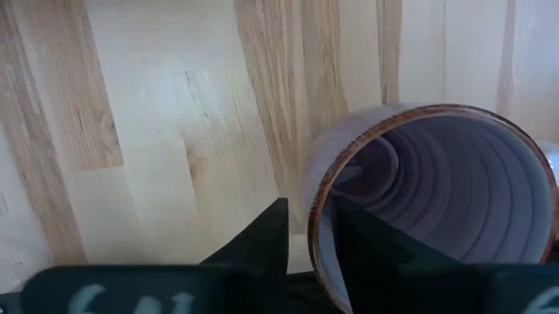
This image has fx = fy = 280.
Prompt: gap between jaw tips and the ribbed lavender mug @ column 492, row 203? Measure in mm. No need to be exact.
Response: 76 mm

